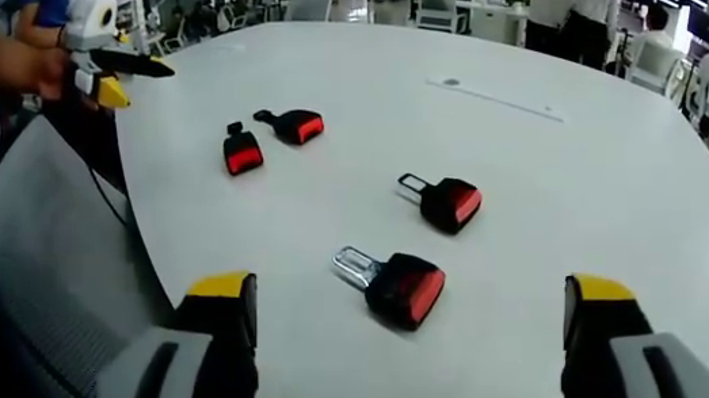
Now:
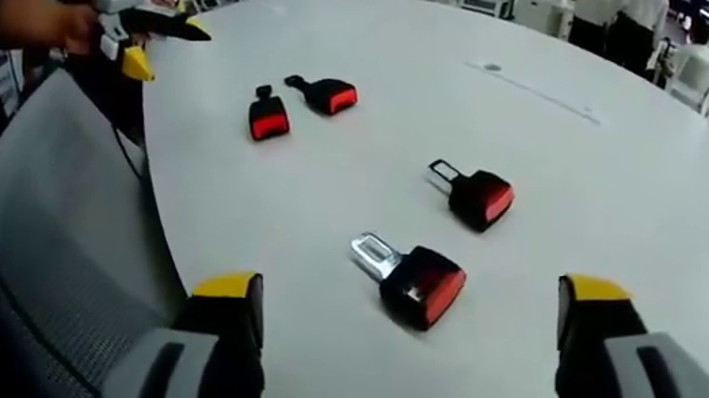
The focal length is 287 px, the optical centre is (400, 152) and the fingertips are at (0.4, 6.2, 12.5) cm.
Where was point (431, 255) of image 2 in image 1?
[410, 259]
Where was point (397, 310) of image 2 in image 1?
[383, 314]
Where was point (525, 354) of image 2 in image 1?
[516, 346]
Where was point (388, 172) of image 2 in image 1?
[359, 190]
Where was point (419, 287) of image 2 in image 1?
[401, 290]
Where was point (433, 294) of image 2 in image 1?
[415, 295]
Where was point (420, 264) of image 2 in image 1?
[400, 269]
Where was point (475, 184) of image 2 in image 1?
[442, 191]
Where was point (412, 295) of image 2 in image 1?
[396, 298]
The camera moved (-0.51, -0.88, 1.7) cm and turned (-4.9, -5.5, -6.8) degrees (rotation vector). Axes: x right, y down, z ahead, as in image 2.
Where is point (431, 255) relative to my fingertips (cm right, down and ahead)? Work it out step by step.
Match in image 1: (410, 259)
Lens distortion: small
Without the rotation = (410, 259) rotated by (4.9, 5.5, 6.8) degrees = (426, 234)
Parallax in y = 234 - 255 = -21 px
Pixels from centre = 234 - 152 = 82 px
Depth = (focal length * move down - pixels from centre * move ahead) / parallax = (287 * (-0.88) - 82 * 1.7) / (-21) = (-252.56 - 139.4) / (-21) = -391.96 / (-21) = 18.7 cm
Right of the camera ~ 2.2 cm
Down from the camera ~ 7.0 cm
Offset = (right, down, depth) - fingertips = (2.2, 7.0, 18.7) - (0.4, 6.2, 12.5) = (1.8, 0.8, 6.2) cm
Between the fingers? no
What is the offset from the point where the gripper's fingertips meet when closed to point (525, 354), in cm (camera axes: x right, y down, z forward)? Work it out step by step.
Match in image 1: (516, 346)
Lens distortion: too large to triangulate
Depth ~ 15.5 cm
Right of the camera ~ 9.1 cm
Down from the camera ~ 14.6 cm
Offset = (right, down, depth) - fingertips = (9.1, 14.6, 15.5) - (0.4, 6.2, 12.5) = (8.7, 8.4, 3.0) cm
Between the fingers? no
